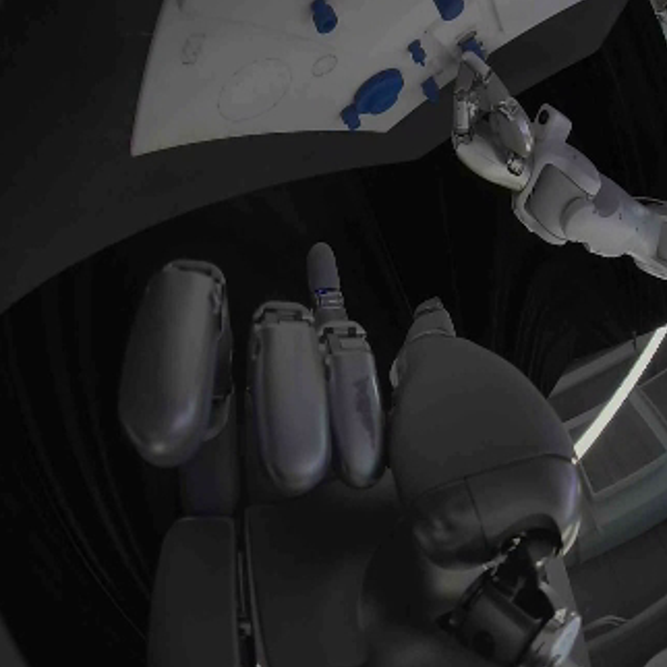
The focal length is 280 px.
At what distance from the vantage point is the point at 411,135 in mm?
521

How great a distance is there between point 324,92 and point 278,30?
0.380ft

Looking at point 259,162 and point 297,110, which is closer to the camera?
point 297,110

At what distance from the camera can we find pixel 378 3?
0.131m

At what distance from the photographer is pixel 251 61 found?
0.148m

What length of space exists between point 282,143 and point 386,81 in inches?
5.12

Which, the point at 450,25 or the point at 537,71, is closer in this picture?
the point at 450,25

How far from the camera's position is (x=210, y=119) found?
7.04 inches

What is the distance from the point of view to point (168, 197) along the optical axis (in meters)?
0.251

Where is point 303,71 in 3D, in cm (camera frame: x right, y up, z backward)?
(-3.1, 16.5, -18.4)

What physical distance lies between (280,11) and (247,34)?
2.8 centimetres

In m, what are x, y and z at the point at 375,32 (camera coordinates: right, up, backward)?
(0.025, 0.188, -0.166)

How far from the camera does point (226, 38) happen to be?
0.121m

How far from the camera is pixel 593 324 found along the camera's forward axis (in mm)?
1139

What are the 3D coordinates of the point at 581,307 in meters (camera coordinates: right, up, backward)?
(1.326, 0.094, -1.111)

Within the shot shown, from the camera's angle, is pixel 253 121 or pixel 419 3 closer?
pixel 419 3

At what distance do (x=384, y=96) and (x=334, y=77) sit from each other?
0.244 ft

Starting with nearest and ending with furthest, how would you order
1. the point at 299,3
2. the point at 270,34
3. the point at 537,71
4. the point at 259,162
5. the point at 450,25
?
the point at 299,3 < the point at 270,34 < the point at 450,25 < the point at 259,162 < the point at 537,71

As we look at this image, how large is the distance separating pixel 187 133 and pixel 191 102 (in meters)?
0.030

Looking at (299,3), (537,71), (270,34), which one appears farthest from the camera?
(537,71)

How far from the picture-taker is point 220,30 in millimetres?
114

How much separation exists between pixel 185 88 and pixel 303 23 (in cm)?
8.0

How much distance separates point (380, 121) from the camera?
1.187 feet
